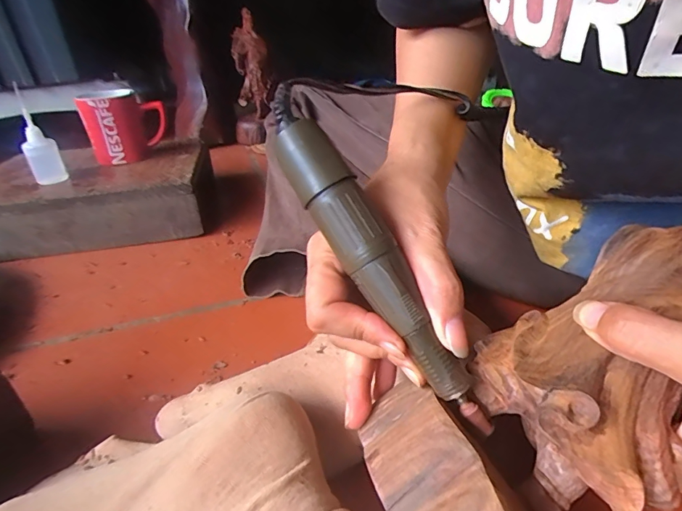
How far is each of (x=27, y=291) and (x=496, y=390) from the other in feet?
1.589

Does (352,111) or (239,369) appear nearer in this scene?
(239,369)

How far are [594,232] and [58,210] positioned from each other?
562 mm

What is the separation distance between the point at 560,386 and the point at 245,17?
34.34 inches

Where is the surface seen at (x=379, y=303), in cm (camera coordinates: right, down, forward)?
(1.7, 2.2, 19.2)

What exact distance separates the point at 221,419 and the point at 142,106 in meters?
0.559

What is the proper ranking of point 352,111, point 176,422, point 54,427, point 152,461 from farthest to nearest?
point 352,111
point 54,427
point 176,422
point 152,461

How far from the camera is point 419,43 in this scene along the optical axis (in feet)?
0.993

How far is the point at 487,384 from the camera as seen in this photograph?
0.199 meters

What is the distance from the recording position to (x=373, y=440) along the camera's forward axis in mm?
193

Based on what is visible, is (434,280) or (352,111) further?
(352,111)

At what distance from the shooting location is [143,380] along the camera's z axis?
34.2cm

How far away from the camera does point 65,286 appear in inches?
18.33

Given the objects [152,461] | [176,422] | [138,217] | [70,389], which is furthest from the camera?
[138,217]

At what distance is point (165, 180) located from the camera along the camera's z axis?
1.754 ft

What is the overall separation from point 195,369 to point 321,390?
144 mm

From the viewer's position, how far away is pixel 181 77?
0.860 m

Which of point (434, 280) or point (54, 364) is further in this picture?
point (54, 364)

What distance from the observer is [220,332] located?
388 millimetres

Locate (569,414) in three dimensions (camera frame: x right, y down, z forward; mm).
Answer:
(86, 60, 158)

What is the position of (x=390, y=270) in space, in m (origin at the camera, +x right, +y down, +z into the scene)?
(0.022, 0.007, 0.187)

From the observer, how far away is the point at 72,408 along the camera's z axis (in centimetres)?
31.6

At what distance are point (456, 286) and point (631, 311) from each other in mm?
66
